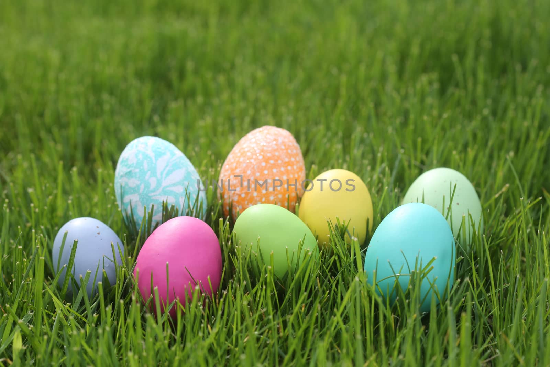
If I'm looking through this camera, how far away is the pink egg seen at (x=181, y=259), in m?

0.344 metres

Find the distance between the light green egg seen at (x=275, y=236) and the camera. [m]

0.353 metres

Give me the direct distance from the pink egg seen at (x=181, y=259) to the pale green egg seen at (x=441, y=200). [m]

0.144 metres

